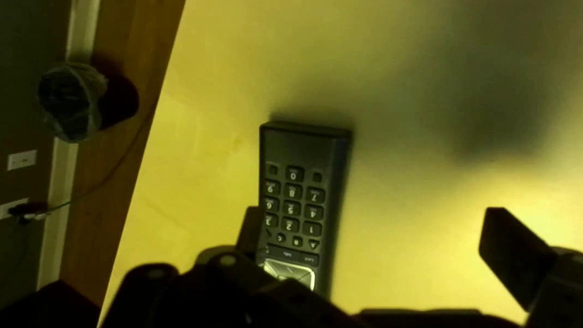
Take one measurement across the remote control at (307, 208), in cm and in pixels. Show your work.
Physical span ≈ 4.7 cm
Edge pixels: (259, 202), (338, 213)
Span in pixels = √((338 − 259)² + (213 − 202)²) = 80 px
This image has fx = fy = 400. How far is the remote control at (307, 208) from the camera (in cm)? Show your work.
Depth = focal length × physical span ÷ span in pixels = 400 × 4.7 ÷ 80 = 23.5 cm
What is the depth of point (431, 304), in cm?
23.8
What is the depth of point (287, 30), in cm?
23.0
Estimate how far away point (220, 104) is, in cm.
25.8
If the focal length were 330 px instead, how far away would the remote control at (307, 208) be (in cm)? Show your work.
Depth = focal length × physical span ÷ span in pixels = 330 × 4.7 ÷ 80 = 19.4 cm
